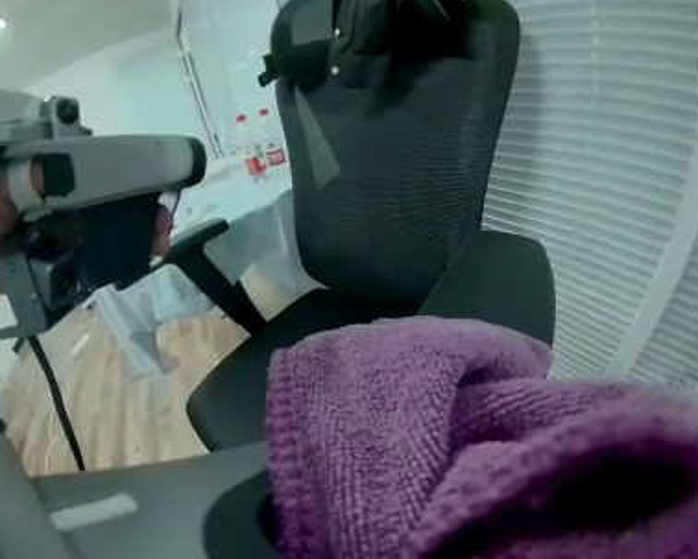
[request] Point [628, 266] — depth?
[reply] around 320 millimeters
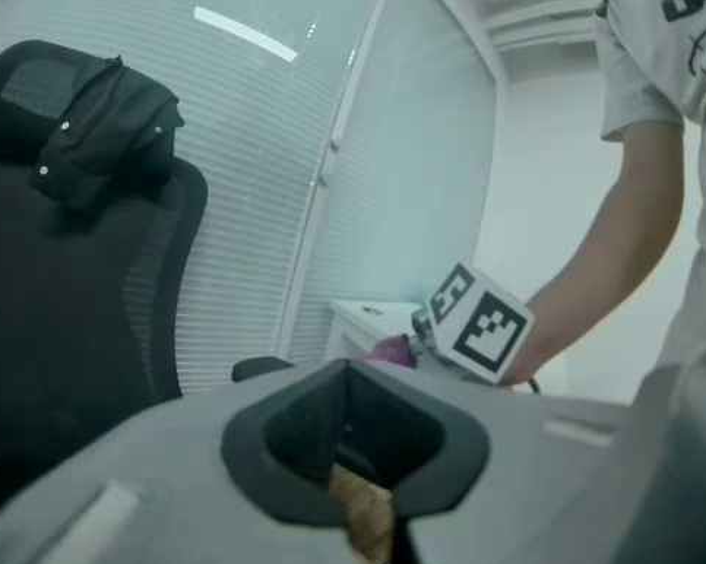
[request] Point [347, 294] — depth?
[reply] around 723 millimeters
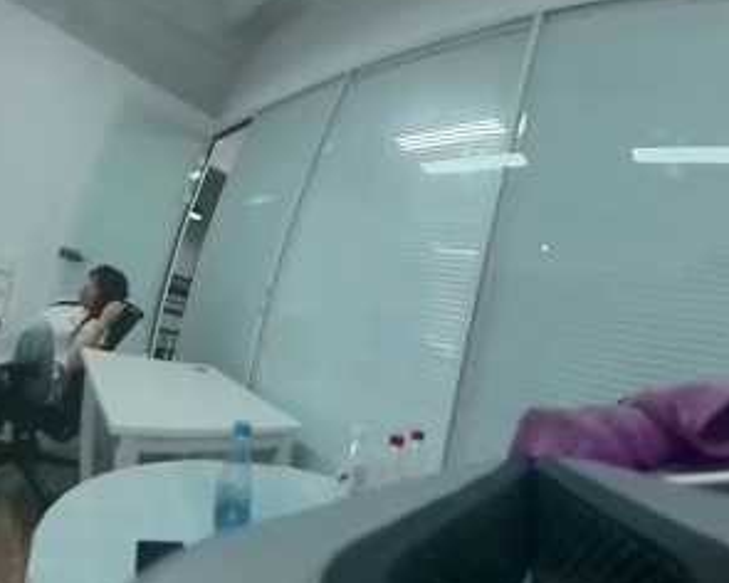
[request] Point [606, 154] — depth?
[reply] around 830 millimeters
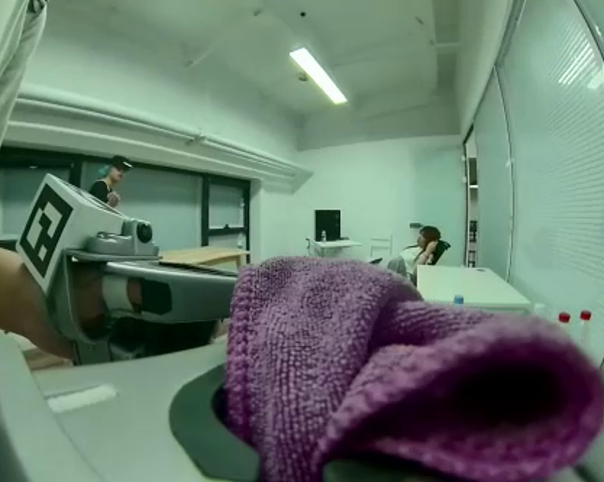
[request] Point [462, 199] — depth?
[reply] around 2940 millimeters
